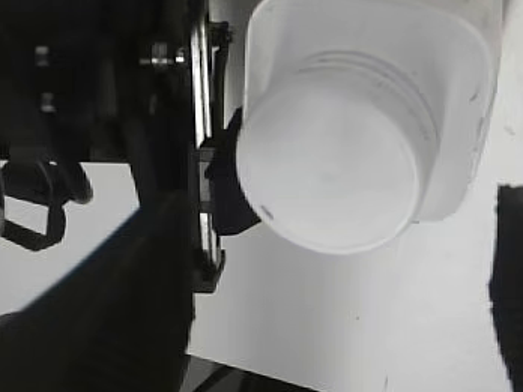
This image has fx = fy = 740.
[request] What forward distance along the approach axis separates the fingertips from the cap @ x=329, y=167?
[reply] Around 3.2cm forward.
